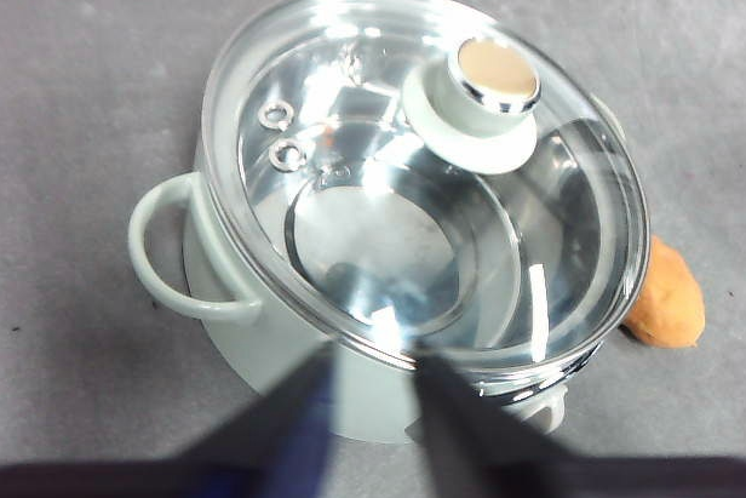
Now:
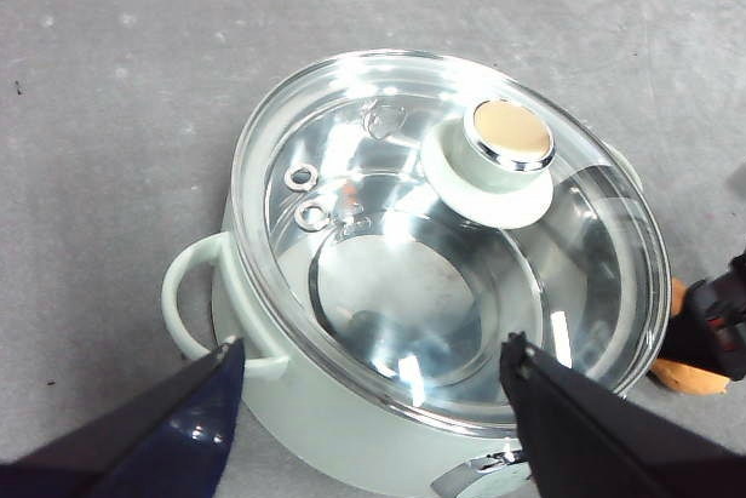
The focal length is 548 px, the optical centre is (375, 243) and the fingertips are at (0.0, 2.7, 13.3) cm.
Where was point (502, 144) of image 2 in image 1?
[487, 84]
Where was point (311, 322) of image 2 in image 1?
[287, 268]
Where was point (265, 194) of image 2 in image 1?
[239, 134]
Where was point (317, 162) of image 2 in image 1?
[295, 105]
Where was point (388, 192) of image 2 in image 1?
[368, 141]
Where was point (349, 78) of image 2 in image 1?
[328, 16]
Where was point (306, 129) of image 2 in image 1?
[283, 67]
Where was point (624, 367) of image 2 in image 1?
[601, 315]
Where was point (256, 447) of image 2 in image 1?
[229, 394]
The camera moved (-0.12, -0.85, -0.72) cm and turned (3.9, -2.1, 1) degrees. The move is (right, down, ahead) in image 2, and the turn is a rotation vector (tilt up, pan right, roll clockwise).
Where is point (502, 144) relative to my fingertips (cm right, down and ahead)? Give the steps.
Same point in image 1: (487, 84)
Lens distortion: small
Corrected for the turn = (487, 84) rotated by (-3.9, 2.1, -1) degrees = (504, 121)
Parallax in y = 121 - 144 = -23 px
Pixels from centre = 121 - 243 = -122 px
Depth = (focal length * move down - pixels from centre * move ahead) / parallax = (548 * (-0.85) - (-122) * (-0.72)) / (-23) = (-465.8 - 87.84) / (-23) = -553.64 / (-23) = 24.1 cm
Right of the camera = (x - centre x) * depth / focal length = (502 - 375) * 24.1 / 548 = 5.6 cm
Down from the camera = (y - centre y) * depth / focal length = (144 - 243) * 24.1 / 548 = -4.4 cm
From the fingertips = (right, down, depth) - fingertips = (5.6, -4.4, 24.1) - (0.0, 2.7, 13.3) = (5.6, -7.1, 10.8) cm
Between the fingers? no
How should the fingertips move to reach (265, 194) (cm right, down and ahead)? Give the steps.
Same point in image 1: (239, 134)
Lens distortion: small
Corrected for the turn = (239, 134) rotated by (-3.9, 2.1, -1) degrees = (260, 175)
Parallax in y = 175 - 194 = -19 px
Pixels from centre = 175 - 243 = -68 px
Depth = (focal length * move down - pixels from centre * move ahead) / parallax = (548 * (-0.85) - (-68) * (-0.72)) / (-19) = (-465.8 - 48.96) / (-19) = -514.76 / (-19) = 27.1 cm
Right of the camera = (x - centre x) * depth / focal length = (265 - 375) * 27.1 / 548 = -5.4 cm
Down from the camera = (y - centre y) * depth / focal length = (194 - 243) * 27.1 / 548 = -2.4 cm
From the fingertips = (right, down, depth) - fingertips = (-5.4, -2.4, 27.1) - (0.0, 2.7, 13.3) = (-5.4, -5.1, 13.8) cm
Between the fingers? no
